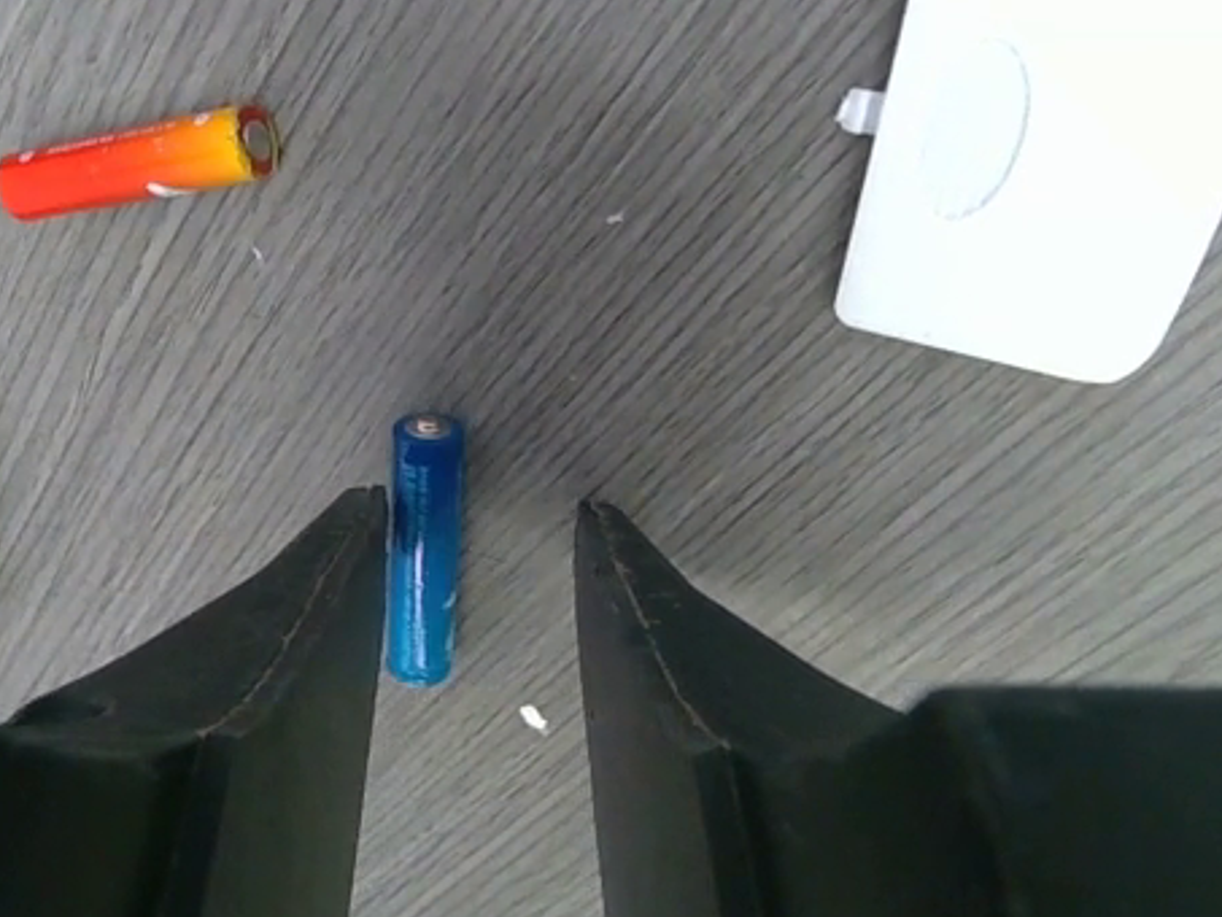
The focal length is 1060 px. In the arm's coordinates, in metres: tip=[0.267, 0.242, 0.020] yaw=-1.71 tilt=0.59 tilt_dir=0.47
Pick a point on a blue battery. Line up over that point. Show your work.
Blue battery: pixel (424, 440)
Going straight down, the gripper lands at: (494, 507)
Gap right in the picture ≈ -0.009 m
Gap up in the picture ≈ 0.012 m
Picture right, in the arm's axes = (cos(yaw), sin(yaw)) = (cos(-1.71), sin(-1.71)) = (-0.139, -0.990)
Picture up, in the arm's axes = (-sin(yaw), cos(yaw)) = (0.990, -0.139)
Move = gap right * picture right + gap up * picture up = -0.009 * (-0.139, -0.990) + 0.012 * (0.990, -0.139) = (0.013, 0.007) m
New position = tip + move = (0.267, 0.242) + (0.013, 0.007) = (0.280, 0.249) m
Distance to move = sqrt(0.013^2 + 0.007^2) = 0.015 m
Already lined up (within 0.02 m)? 0.015 < 0.02, so yes
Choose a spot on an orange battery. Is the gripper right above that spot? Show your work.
Orange battery: pixel (219, 146)
Going straight down, the gripper lands at: (494, 507)
Gap right in the picture ≈ -0.035 m
Gap up in the picture ≈ 0.052 m
Picture right, in the arm's axes = (cos(yaw), sin(yaw)) = (cos(-1.71), sin(-1.71)) = (-0.139, -0.990)
Picture up, in the arm's axes = (-sin(yaw), cos(yaw)) = (0.990, -0.139)
Move = gap right * picture right + gap up * picture up = -0.035 * (-0.139, -0.990) + 0.052 * (0.990, -0.139) = (0.056, 0.027) m
New position = tip + move = (0.267, 0.242) + (0.056, 0.027) = (0.323, 0.269) m
Distance to move = sqrt(0.056^2 + 0.027^2) = 0.062 m
Lined up (within 0.02 m)? 0.062 >= 0.02, so no
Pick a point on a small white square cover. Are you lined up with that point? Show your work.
Small white square cover: pixel (1091, 49)
Going straight down, the gripper lands at: (494, 507)
Gap right in the picture ≈ 0.064 m
Gap up in the picture ≈ 0.067 m
Picture right, in the arm's axes = (cos(yaw), sin(yaw)) = (cos(-1.71), sin(-1.71)) = (-0.139, -0.990)
Picture up, in the arm's axes = (-sin(yaw), cos(yaw)) = (0.990, -0.139)
Move = gap right * picture right + gap up * picture up = 0.064 * (-0.139, -0.990) + 0.067 * (0.990, -0.139) = (0.057, -0.073) m
New position = tip + move = (0.267, 0.242) + (0.057, -0.073) = (0.324, 0.169) m
Distance to move = sqrt(0.057^2 + (-0.073)^2) = 0.093 m
Lined up (within 0.02 m)? 0.093 >= 0.02, so no
